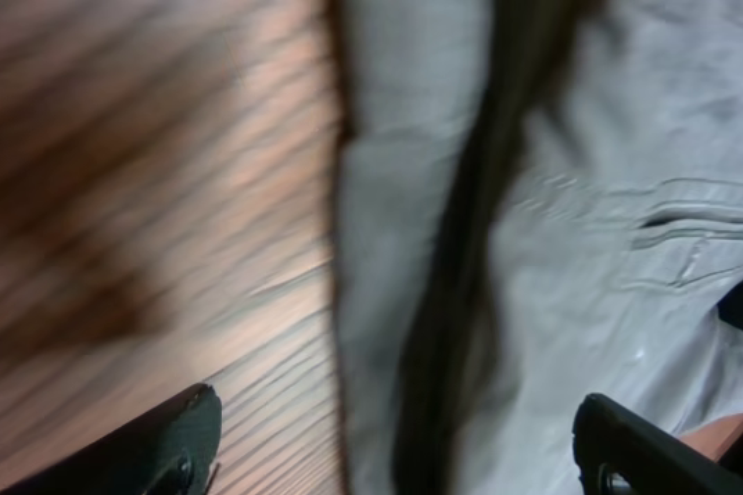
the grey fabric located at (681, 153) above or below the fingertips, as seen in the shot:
above
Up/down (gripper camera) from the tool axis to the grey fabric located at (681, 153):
up
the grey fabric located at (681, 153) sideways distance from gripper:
112 mm right
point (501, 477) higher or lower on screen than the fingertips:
lower
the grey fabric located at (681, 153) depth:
177 mm
